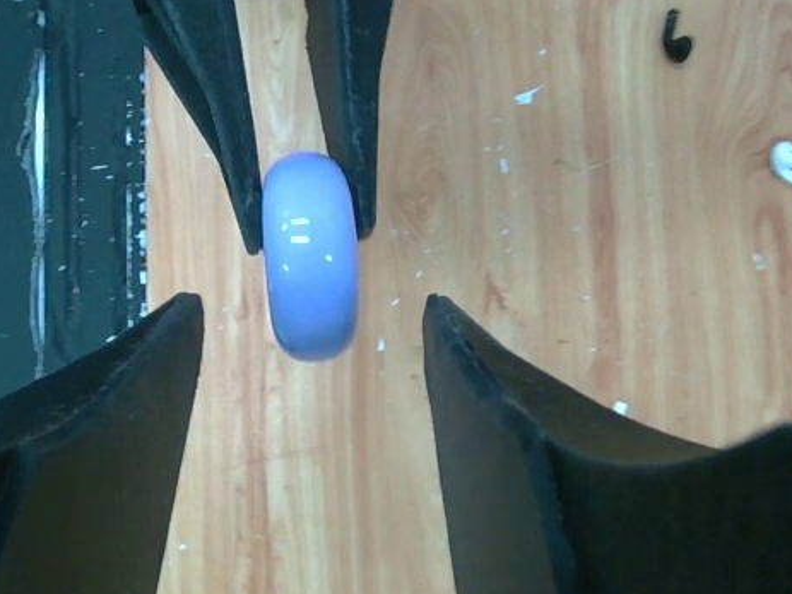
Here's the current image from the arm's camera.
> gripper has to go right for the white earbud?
yes
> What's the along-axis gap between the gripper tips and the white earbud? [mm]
187 mm
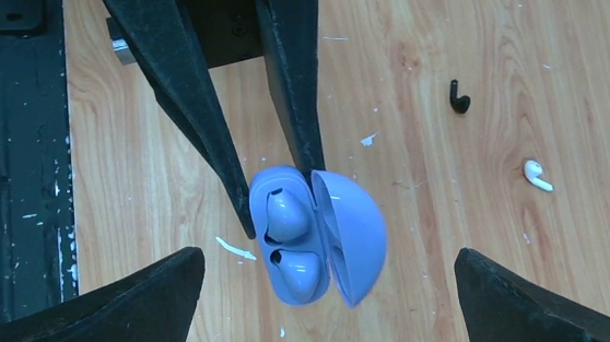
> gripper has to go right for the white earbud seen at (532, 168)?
yes
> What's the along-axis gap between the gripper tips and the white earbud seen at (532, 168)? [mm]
179 mm
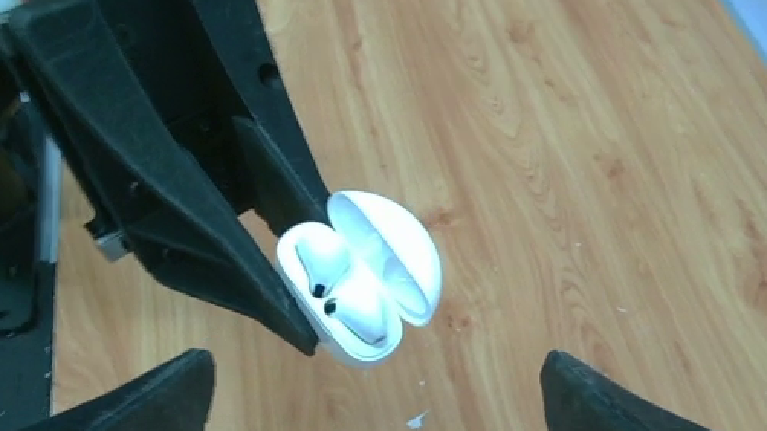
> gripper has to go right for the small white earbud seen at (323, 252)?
no
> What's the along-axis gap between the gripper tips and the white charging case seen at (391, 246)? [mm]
38 mm
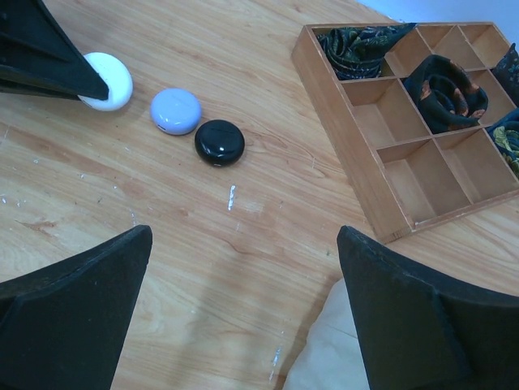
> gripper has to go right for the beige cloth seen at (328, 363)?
yes
